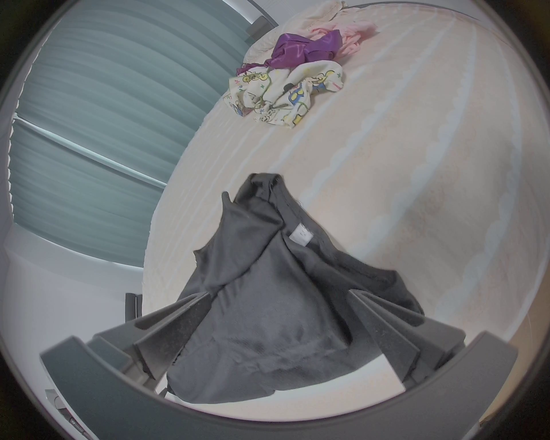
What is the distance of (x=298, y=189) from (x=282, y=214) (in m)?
0.034

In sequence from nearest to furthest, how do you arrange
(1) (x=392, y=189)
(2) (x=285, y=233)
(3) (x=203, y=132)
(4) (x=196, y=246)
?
(1) (x=392, y=189), (2) (x=285, y=233), (4) (x=196, y=246), (3) (x=203, y=132)

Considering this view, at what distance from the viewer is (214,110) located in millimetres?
791

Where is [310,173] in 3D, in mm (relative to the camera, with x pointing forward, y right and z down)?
(162, 41, -53)

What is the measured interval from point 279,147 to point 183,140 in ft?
4.984

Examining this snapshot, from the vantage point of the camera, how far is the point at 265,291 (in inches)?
5.52

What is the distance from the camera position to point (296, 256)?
0.135m

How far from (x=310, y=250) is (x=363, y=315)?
67 mm

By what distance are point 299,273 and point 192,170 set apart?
613mm

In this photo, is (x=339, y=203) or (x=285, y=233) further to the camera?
(x=285, y=233)

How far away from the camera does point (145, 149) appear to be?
1.075 metres

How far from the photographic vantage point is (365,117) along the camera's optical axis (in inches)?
5.21

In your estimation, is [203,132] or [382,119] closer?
[382,119]

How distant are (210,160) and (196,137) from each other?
0.669 m

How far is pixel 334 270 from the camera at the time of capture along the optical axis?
0.354 ft

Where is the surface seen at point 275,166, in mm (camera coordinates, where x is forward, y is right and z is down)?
(203, 1, -75)

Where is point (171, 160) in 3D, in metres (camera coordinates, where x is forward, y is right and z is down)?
(1.282, -1.066, -0.614)

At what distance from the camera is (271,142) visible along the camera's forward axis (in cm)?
22.8

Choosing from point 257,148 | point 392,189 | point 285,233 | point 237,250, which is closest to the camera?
point 392,189

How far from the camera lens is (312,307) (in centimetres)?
10.8

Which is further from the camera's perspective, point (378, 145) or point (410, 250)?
point (378, 145)

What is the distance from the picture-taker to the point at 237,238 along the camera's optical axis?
0.586ft

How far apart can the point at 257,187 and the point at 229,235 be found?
75 millimetres
